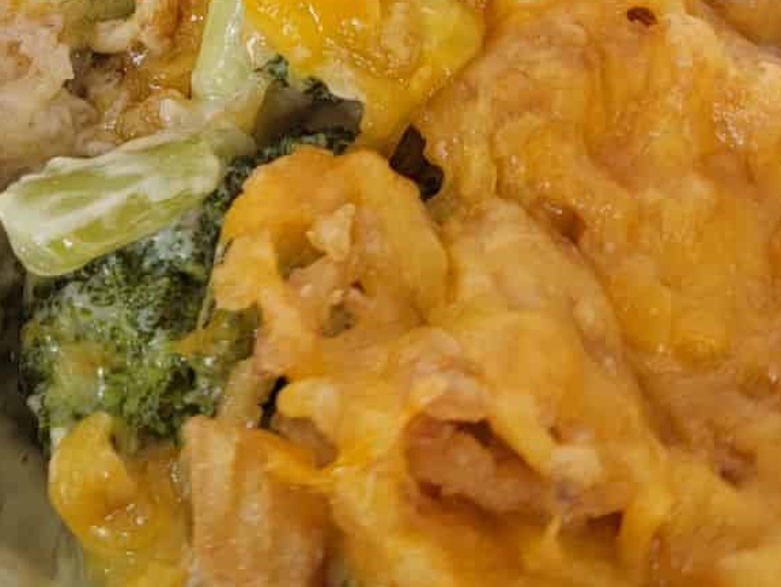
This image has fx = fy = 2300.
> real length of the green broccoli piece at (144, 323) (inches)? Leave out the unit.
1.8
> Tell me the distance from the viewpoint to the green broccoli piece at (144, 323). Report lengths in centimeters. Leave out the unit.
23.2
